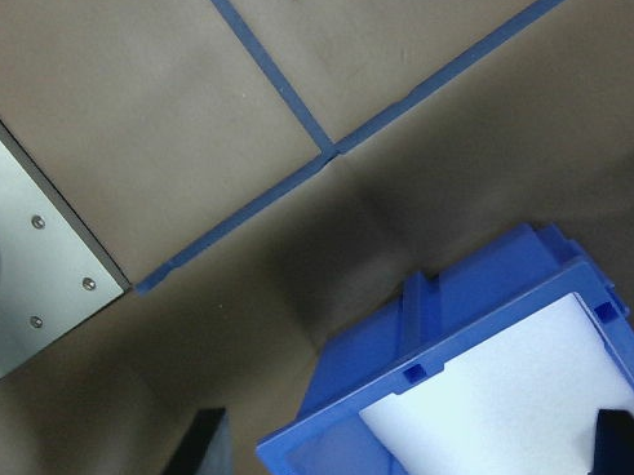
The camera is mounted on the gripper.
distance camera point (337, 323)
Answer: About 45.3 centimetres.
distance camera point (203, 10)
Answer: About 40.9 centimetres.
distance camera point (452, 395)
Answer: About 44.1 centimetres.
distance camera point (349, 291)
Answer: About 44.4 centimetres.
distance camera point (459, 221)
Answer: About 41.6 centimetres.
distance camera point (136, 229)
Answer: About 46.1 centimetres.
